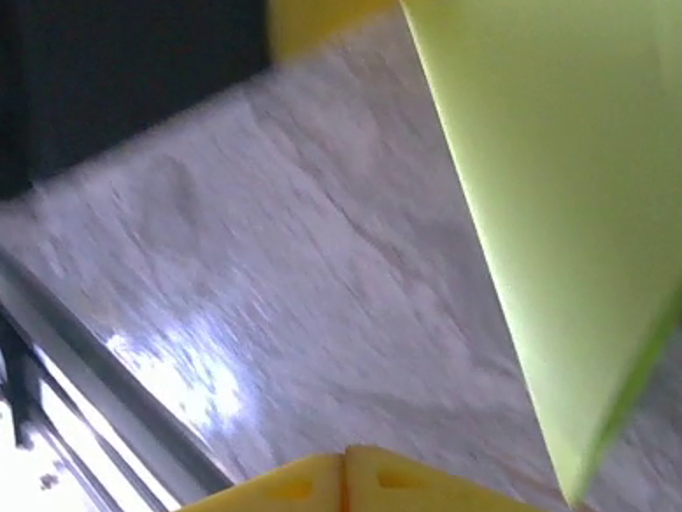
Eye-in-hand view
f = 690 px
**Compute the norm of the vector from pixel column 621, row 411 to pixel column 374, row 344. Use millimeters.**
53 millimeters

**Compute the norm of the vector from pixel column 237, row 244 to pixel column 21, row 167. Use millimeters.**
82 millimeters

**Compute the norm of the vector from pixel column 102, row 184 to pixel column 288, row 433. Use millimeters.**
104 millimeters

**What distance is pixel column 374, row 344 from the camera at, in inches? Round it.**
6 inches

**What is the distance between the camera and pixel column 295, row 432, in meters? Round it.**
0.17 meters

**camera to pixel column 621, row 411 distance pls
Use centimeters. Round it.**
11 centimeters

